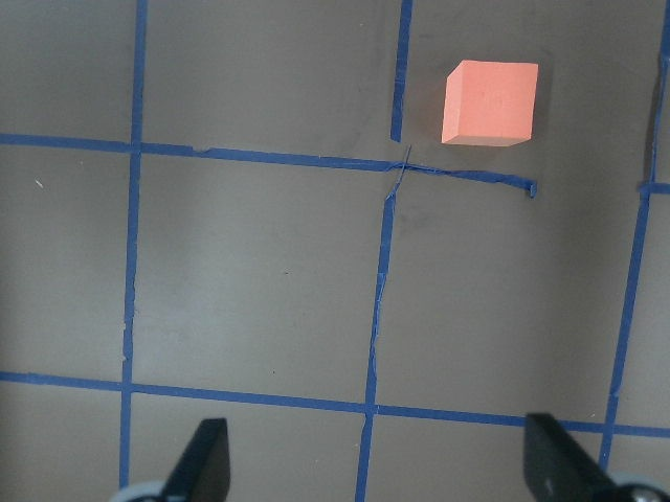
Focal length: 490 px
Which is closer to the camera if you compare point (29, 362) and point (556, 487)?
Point (556, 487).
